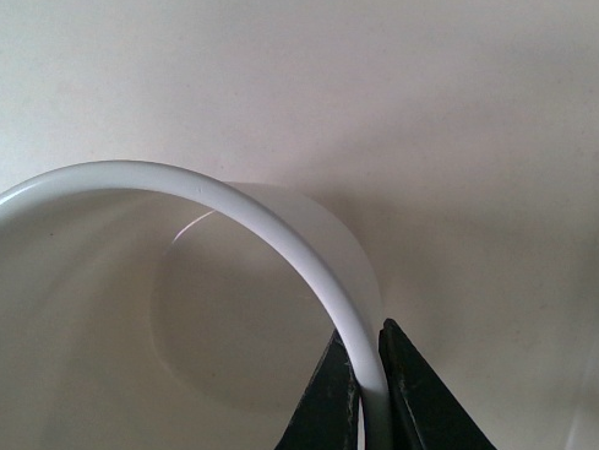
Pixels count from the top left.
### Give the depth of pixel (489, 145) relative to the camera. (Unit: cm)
16.4 cm

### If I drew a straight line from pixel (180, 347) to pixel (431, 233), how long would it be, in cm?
9.8 cm

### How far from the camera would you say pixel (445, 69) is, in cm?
16.5 cm

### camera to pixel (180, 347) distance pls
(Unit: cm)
17.8 cm

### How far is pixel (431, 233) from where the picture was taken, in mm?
169 mm

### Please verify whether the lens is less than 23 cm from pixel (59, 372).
yep

